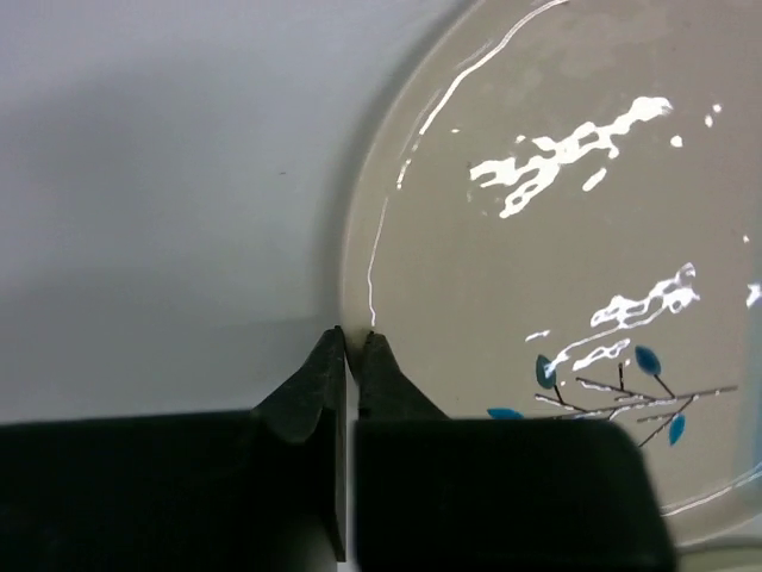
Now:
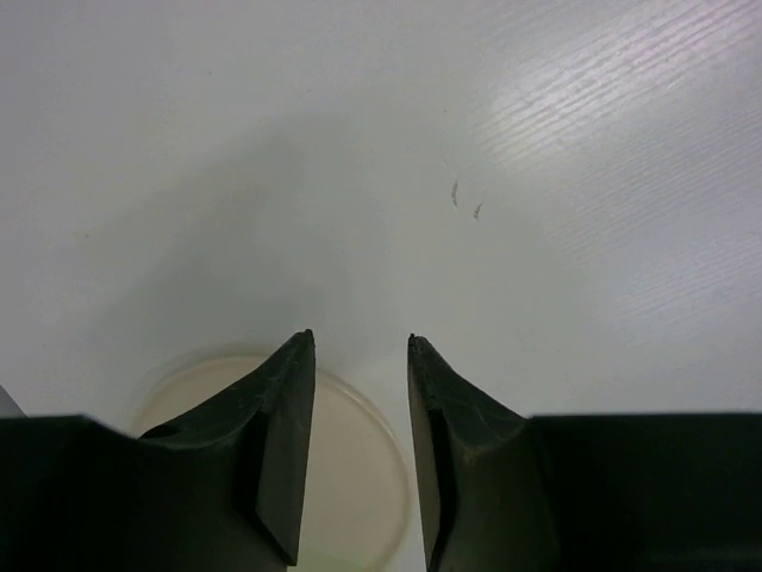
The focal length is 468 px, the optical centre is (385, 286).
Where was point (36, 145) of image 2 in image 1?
out of view
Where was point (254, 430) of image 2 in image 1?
on the gripper
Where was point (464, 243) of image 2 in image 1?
hidden
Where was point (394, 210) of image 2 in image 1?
hidden
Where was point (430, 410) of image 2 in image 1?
on the gripper
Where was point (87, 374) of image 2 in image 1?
out of view
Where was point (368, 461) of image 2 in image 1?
out of view
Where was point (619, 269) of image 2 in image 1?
out of view
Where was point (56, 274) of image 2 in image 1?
out of view
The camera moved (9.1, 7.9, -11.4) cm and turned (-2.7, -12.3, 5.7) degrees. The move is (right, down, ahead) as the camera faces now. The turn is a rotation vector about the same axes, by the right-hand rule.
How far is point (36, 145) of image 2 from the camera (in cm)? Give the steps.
Match in image 1: out of view, so can't triangulate
Depth by eye ≈ 27.6 cm
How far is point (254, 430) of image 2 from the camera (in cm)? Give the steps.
Match in image 1: it moves with the camera, so can't triangulate
Depth by eye ≈ 7.8 cm
